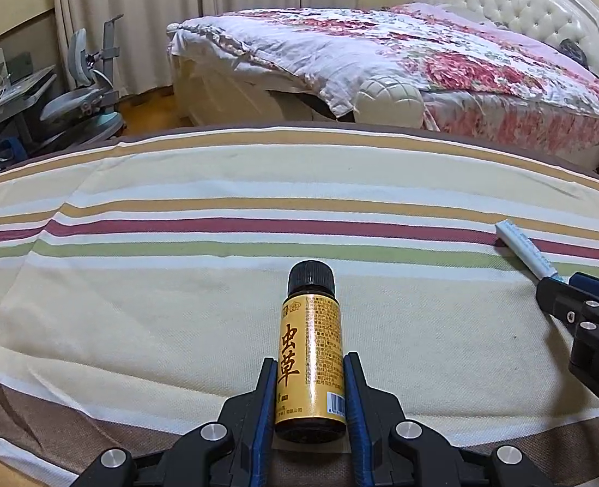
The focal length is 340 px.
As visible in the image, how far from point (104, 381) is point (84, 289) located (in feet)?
0.196

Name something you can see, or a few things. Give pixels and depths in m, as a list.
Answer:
- floral bed [414,61]: 0.470 m
- small yellow bottle [309,355]: 0.103 m
- chair [82,104]: 1.484 m

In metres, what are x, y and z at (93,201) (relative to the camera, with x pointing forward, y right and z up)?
(0.213, -0.152, 0.035)

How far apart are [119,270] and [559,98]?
1034 mm

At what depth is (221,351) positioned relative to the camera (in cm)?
12.9

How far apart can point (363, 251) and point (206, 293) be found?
0.080 metres

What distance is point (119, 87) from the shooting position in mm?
2113

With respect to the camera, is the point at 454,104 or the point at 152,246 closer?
the point at 152,246

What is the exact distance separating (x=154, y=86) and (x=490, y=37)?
7.626 ft

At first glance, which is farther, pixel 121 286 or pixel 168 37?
pixel 168 37

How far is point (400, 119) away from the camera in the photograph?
0.382 meters

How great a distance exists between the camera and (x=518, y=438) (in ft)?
0.310

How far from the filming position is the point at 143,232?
0.184 metres

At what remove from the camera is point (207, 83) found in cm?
119.5

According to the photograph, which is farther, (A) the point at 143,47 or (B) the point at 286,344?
(A) the point at 143,47

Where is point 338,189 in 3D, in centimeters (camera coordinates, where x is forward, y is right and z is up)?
(21.1, 2.5, 3.5)

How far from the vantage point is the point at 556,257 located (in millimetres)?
169

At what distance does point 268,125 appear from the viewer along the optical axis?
28.6 centimetres
